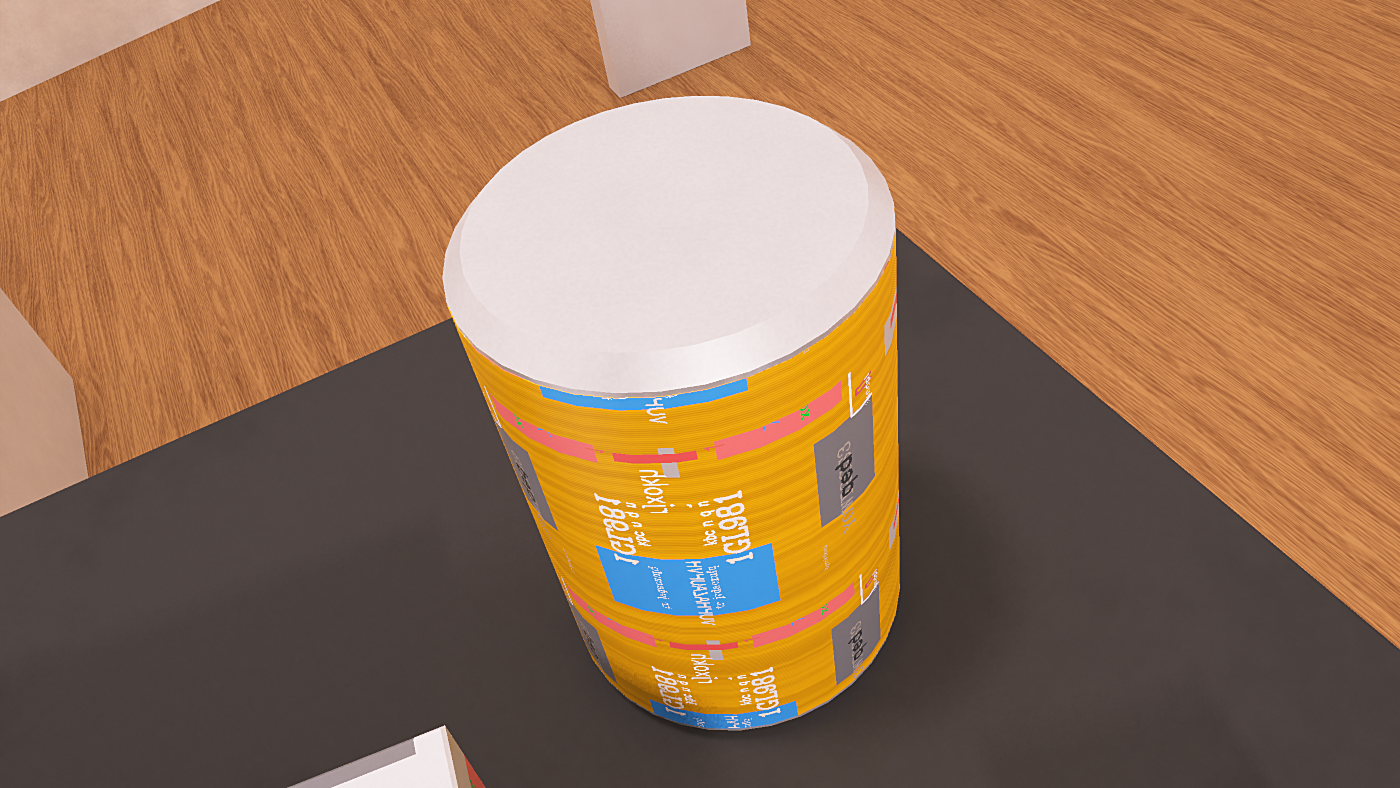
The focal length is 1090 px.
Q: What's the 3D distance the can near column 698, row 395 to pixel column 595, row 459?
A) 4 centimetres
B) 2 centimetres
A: B)
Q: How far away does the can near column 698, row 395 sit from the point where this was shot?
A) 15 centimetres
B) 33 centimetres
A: A)
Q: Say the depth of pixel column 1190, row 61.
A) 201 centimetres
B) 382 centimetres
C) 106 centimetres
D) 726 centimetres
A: A)
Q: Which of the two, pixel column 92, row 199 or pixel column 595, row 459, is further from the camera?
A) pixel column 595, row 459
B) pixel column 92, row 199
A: B)
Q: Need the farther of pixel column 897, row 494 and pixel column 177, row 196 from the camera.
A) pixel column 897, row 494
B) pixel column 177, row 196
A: B)
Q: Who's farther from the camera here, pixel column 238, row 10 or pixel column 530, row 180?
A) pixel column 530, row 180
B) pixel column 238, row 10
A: B)
